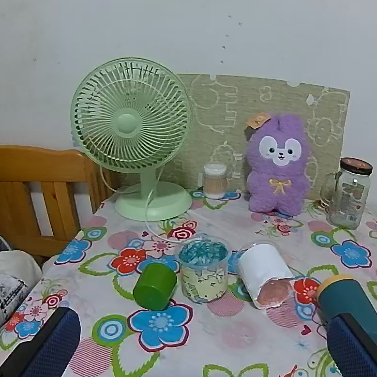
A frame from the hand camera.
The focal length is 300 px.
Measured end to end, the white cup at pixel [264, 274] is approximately 9 cm.
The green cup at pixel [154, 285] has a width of 5 cm.
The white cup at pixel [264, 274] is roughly 7 cm across.
